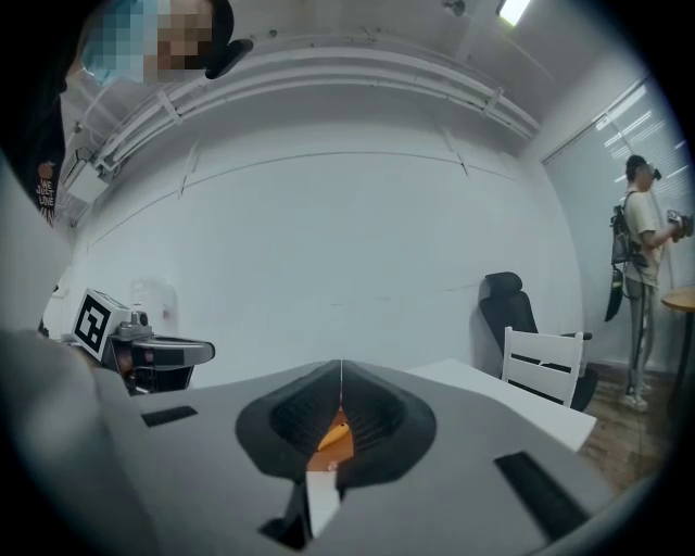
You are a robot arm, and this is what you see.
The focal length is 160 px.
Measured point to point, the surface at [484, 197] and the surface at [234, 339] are 216.0 centimeters apart.
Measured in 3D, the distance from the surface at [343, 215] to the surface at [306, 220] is 22.8 centimeters.
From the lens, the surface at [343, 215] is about 97.0 centimeters away.
